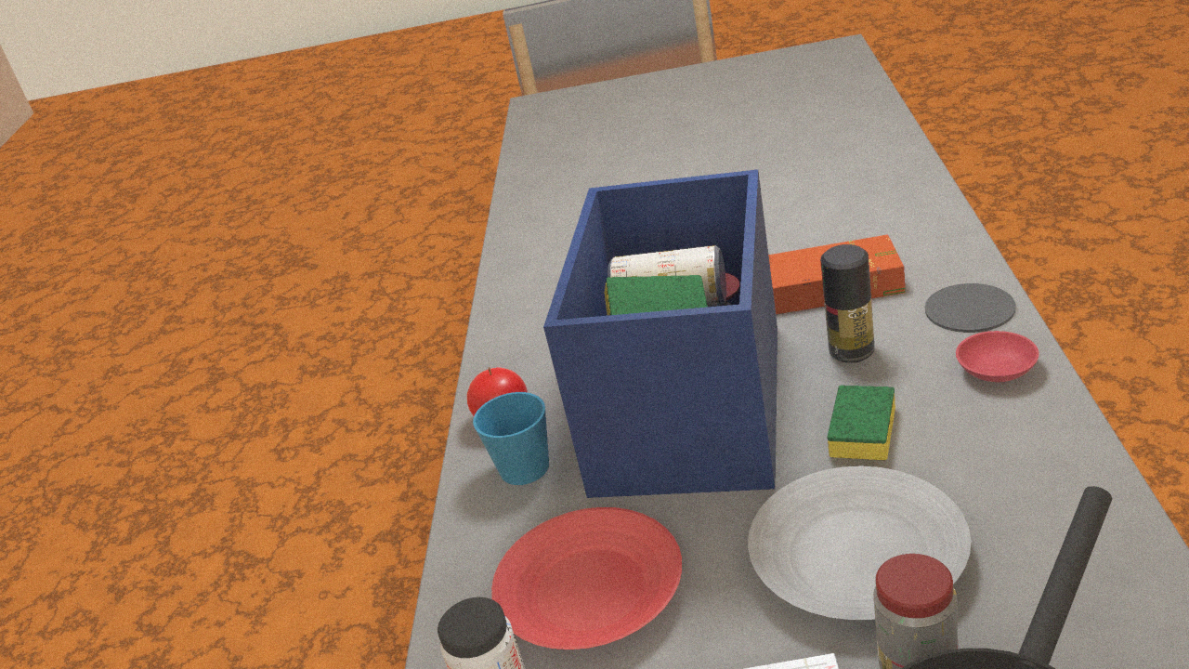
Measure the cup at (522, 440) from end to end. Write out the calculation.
Actual size ≈ 10.2 cm
Endpoints: (499, 396), (541, 475)
Size in pixels = √((541 − 499)² + (475 − 396)²) = 89 px
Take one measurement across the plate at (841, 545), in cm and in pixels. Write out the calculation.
Actual size ≈ 19.9 cm
Endpoints: (763, 581), (948, 498)
Size in pixels = √((948 − 763)² + (581 − 498)²) = 203 px
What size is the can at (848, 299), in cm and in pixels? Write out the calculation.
Actual size ≈ 14.0 cm
Endpoints: (843, 244), (854, 362)
Size in pixels = √((854 − 843)² + (362 − 244)²) = 119 px
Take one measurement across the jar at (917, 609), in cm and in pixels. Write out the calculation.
Actual size ≈ 6.2 cm
Endpoints: (875, 613), (956, 607)
Size in pixels = √((956 − 875)² + (613 − 607)²) = 81 px
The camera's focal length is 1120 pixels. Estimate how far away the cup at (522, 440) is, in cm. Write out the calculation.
Depth = focal length × actual size / size in pixels = 1120 × 10.2 / 89 = 128.4 cm
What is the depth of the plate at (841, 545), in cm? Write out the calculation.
Depth = focal length × actual size / size in pixels = 1120 × 19.9 / 203 = 109.8 cm
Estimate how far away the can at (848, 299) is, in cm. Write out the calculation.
Depth = focal length × actual size / size in pixels = 1120 × 14.0 / 119 = 131.8 cm
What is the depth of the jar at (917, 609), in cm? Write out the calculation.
Depth = focal length × actual size / size in pixels = 1120 × 6.2 / 81 = 85.7 cm
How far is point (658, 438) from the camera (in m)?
1.136
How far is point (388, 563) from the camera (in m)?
2.221
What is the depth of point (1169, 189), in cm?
285.0
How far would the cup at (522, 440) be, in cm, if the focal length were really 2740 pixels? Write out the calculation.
Depth = focal length × actual size / size in pixels = 2740 × 10.2 / 89 = 314.0 cm
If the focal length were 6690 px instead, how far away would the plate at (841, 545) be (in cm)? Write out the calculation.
Depth = focal length × actual size / size in pixels = 6690 × 19.9 / 203 = 655.8 cm
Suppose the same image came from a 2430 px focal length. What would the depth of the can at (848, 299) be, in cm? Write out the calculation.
Depth = focal length × actual size / size in pixels = 2430 × 14.0 / 119 = 285.9 cm
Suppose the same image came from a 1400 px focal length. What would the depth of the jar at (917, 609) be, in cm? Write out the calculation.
Depth = focal length × actual size / size in pixels = 1400 × 6.2 / 81 = 107.2 cm
